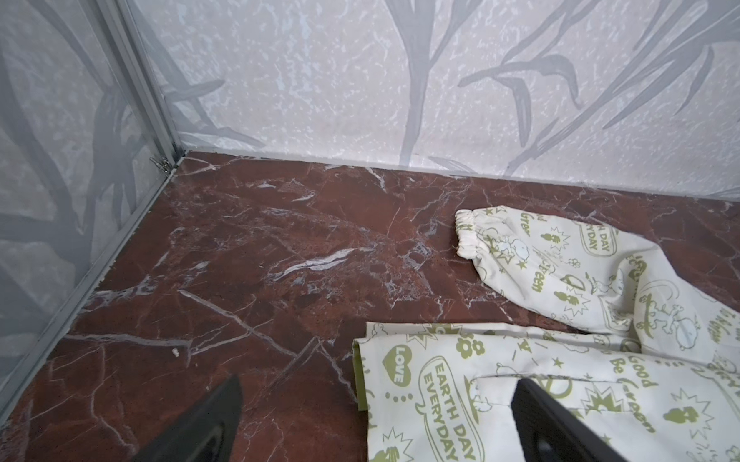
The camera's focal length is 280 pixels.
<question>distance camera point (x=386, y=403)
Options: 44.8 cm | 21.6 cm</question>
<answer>21.6 cm</answer>
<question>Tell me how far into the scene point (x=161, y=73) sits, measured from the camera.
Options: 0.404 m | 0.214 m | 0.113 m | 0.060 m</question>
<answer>0.404 m</answer>
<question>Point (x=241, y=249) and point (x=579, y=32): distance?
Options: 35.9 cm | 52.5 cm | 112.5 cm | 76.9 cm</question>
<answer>52.5 cm</answer>
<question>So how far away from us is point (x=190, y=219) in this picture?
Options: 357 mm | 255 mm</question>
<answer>357 mm</answer>
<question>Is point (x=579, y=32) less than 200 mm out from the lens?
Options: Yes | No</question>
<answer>No</answer>
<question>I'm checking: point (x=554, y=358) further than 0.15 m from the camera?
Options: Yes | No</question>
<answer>Yes</answer>
